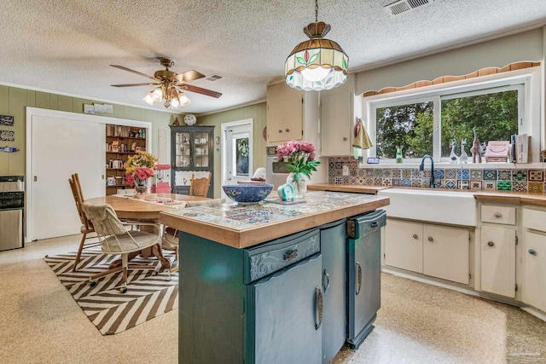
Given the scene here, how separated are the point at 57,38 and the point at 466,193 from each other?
13.2 feet

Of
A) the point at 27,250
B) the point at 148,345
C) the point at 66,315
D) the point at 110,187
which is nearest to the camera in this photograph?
the point at 148,345

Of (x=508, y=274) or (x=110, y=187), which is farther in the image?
(x=110, y=187)

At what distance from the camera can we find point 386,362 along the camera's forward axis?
1.59 meters

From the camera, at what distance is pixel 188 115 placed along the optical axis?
592cm

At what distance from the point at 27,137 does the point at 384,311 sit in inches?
206

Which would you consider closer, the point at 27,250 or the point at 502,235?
the point at 502,235

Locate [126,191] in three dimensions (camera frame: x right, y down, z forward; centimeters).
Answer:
(-198, 13, 374)

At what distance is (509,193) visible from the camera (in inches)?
97.0

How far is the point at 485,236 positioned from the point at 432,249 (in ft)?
1.42

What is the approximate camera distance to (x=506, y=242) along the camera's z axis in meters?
2.21

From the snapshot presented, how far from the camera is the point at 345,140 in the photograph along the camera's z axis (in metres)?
3.51

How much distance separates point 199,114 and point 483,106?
16.4 ft

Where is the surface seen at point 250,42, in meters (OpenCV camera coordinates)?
(-0.22, -1.35, 2.66)

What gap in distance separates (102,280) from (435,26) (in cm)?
391

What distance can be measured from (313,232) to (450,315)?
1620 mm

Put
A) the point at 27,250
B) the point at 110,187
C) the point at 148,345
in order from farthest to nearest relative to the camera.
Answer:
the point at 110,187
the point at 27,250
the point at 148,345

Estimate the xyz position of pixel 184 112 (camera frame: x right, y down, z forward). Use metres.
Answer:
(-1.89, -1.50, 5.90)

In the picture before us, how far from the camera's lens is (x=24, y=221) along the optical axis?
4004 millimetres

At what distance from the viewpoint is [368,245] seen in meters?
1.72

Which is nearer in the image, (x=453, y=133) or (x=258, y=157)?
(x=453, y=133)

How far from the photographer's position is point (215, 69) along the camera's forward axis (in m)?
3.39

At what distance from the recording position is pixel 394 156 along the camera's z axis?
3.52 metres
